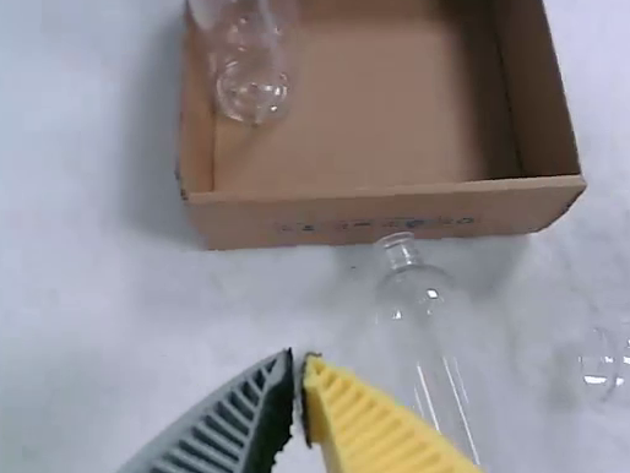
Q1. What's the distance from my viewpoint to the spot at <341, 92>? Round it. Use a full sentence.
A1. Seen from the camera, the spot at <341, 92> lies at a depth of 28 centimeters.

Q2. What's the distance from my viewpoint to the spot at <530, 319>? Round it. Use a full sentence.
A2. Seen from the camera, the spot at <530, 319> lies at a depth of 23 centimeters.

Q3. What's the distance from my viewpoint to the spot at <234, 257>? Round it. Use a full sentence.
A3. Seen from the camera, the spot at <234, 257> lies at a depth of 25 centimeters.

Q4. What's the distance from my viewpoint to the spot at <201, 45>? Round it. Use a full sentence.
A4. Seen from the camera, the spot at <201, 45> lies at a depth of 25 centimeters.

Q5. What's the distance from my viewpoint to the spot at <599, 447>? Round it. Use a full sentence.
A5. Seen from the camera, the spot at <599, 447> lies at a depth of 22 centimeters.

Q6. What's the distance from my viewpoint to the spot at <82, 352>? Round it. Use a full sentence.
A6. Seen from the camera, the spot at <82, 352> lies at a depth of 23 centimeters.

